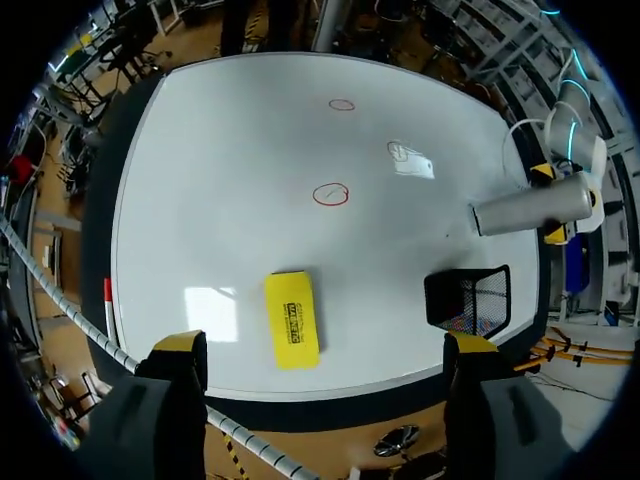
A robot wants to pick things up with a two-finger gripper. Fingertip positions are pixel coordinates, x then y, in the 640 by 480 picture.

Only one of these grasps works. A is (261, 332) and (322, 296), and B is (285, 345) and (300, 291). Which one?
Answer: A

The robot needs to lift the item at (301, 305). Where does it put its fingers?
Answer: [[262, 321], [323, 315]]

